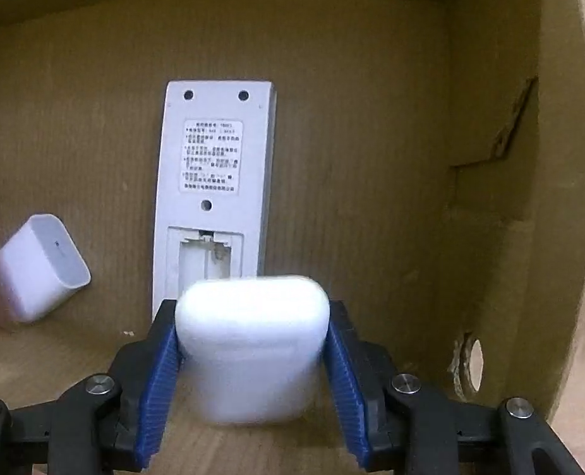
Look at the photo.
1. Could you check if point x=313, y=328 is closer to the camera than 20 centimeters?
yep
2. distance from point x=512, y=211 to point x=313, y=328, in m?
Looks like 0.066 meters.
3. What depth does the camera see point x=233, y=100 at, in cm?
14.2 centimeters from the camera.
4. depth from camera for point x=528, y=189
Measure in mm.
Approximately 91 millimeters.
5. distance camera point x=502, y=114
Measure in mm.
About 106 millimeters.
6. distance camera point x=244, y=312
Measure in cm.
It's about 9.9 centimeters away.
